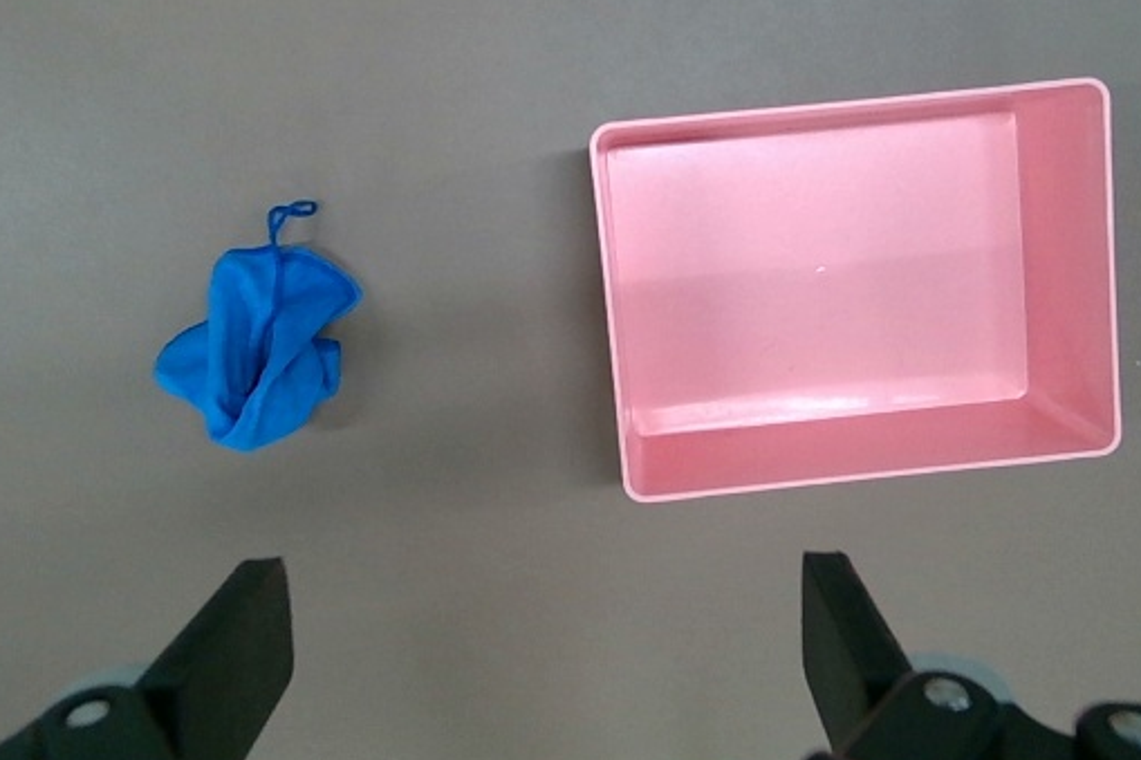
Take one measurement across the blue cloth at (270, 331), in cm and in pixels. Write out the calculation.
Actual size ≈ 13.2 cm
Edges: (195, 405), (337, 268)
Size in pixels = √((337 − 195)² + (405 − 268)²) = 197 px
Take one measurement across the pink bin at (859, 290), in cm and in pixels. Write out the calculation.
Actual size ≈ 33.3 cm
Edges: (608, 314), (1113, 267)
Size in pixels = √((1113 − 608)² + (314 − 267)²) = 507 px
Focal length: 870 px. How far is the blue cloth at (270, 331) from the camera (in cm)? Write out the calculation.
Depth = focal length × actual size / size in pixels = 870 × 13.2 / 197 = 58.3 cm
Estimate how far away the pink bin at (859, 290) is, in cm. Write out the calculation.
Depth = focal length × actual size / size in pixels = 870 × 33.3 / 507 = 57.1 cm
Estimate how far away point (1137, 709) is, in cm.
9.9
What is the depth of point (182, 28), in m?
0.61
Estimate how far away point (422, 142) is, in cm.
62.0
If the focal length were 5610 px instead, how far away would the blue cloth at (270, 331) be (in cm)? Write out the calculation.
Depth = focal length × actual size / size in pixels = 5610 × 13.2 / 197 = 375.9 cm
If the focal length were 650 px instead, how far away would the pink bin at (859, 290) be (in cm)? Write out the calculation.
Depth = focal length × actual size / size in pixels = 650 × 33.3 / 507 = 42.7 cm
